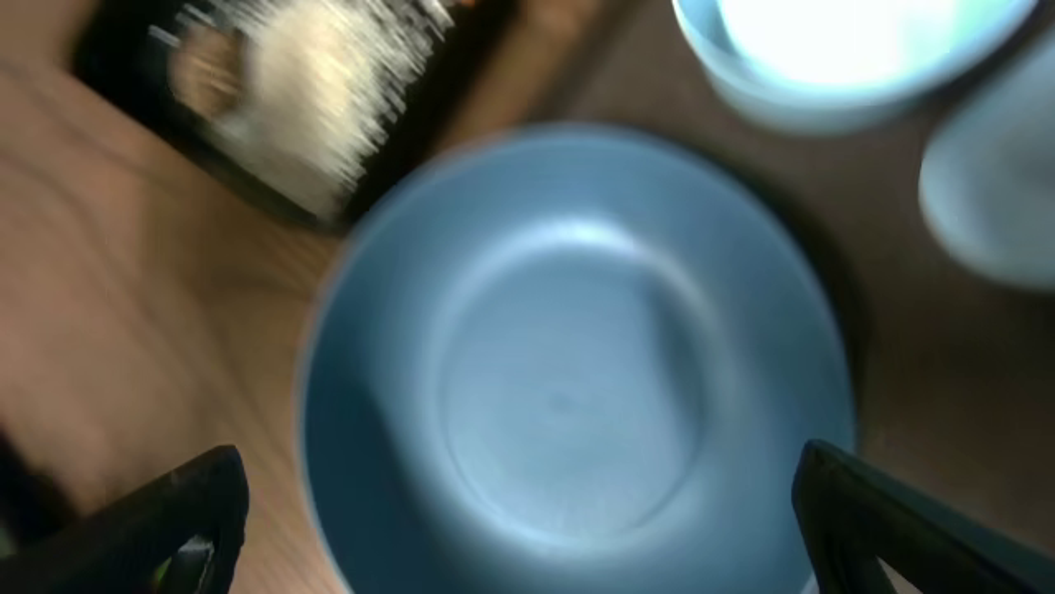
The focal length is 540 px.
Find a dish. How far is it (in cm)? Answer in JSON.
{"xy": [577, 377], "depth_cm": 23.4}
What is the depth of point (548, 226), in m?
0.239
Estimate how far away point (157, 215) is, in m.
0.346
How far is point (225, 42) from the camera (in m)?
0.328
